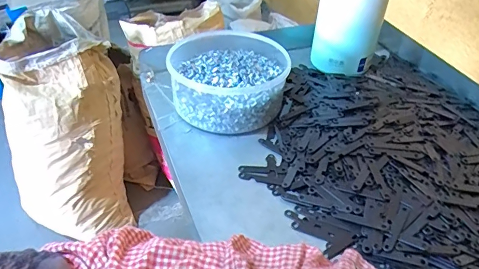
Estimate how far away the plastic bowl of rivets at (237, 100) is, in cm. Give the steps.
Edges: (165, 63), (291, 63)
Actual size ≈ 16.7 cm
Size in pixels = 291 − 165 = 126 px
Focal length ≈ 400 px
Depth = focal length × actual size ÷ size in pixels = 400 × 16.7 ÷ 126 = 53.0 cm
